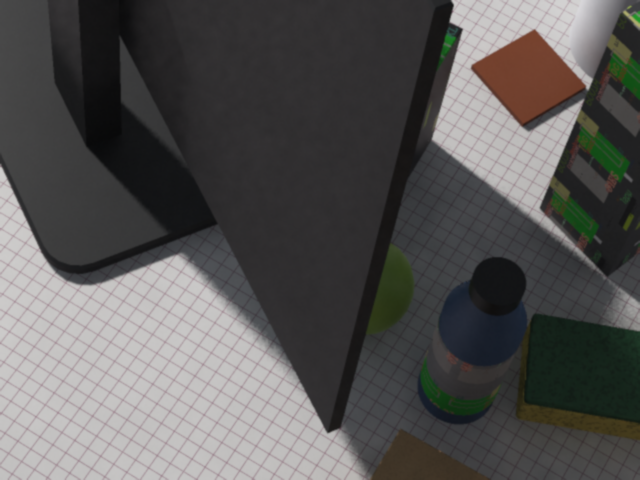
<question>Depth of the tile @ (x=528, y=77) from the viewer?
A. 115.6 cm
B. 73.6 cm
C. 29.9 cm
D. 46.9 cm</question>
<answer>A</answer>
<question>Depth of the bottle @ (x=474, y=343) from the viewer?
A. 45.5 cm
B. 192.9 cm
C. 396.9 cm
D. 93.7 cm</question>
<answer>D</answer>
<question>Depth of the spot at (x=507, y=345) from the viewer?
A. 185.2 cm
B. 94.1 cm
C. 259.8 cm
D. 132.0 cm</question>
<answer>B</answer>
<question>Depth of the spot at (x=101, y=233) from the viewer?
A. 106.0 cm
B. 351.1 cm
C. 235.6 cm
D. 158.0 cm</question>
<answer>A</answer>
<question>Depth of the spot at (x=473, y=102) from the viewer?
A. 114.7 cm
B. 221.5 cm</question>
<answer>A</answer>
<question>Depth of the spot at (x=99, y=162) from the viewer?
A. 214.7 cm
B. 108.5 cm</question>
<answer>B</answer>
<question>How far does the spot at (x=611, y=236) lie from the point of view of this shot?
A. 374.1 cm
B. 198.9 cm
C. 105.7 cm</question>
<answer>C</answer>
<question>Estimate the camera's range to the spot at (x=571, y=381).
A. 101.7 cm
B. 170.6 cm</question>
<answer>A</answer>
